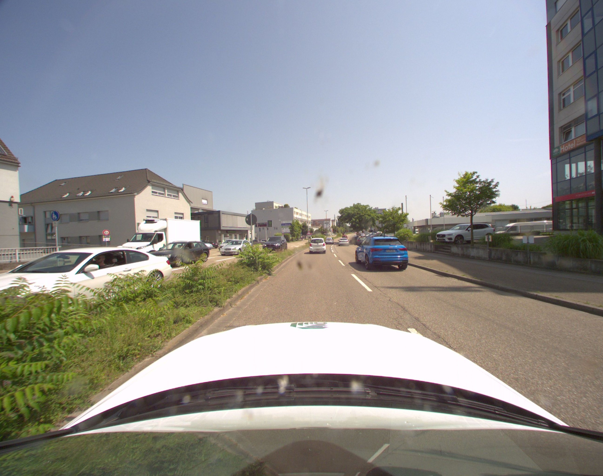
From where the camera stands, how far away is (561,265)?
8337mm

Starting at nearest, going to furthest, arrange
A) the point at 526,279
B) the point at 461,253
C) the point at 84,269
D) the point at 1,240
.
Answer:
the point at 84,269 < the point at 526,279 < the point at 461,253 < the point at 1,240

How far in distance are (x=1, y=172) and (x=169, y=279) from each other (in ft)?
85.4

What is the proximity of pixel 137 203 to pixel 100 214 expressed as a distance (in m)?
5.91

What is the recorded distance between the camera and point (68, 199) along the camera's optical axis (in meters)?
30.7

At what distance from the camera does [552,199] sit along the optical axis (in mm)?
21815

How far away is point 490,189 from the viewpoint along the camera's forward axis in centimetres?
1263

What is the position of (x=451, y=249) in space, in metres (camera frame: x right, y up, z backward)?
(10.00, -0.89, -15.45)

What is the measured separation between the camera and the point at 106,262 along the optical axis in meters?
5.67

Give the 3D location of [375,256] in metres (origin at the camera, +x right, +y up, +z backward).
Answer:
(3.01, -0.85, -9.69)

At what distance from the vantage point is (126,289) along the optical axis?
174 inches

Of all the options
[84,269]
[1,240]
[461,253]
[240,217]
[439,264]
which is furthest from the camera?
[240,217]

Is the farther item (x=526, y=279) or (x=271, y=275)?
(x=271, y=275)

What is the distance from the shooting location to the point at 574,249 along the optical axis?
26.4 feet

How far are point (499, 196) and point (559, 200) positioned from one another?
48.1 ft

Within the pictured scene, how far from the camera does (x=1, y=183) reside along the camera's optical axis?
1813 centimetres

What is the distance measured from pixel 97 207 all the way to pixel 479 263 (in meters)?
41.1

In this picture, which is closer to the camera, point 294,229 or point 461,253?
point 461,253

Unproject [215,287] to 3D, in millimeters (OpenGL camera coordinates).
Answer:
(-2059, -1159, -5170)

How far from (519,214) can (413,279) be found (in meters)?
51.1

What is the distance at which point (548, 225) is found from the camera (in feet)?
102

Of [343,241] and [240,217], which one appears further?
[240,217]

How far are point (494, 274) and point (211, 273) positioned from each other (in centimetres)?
897
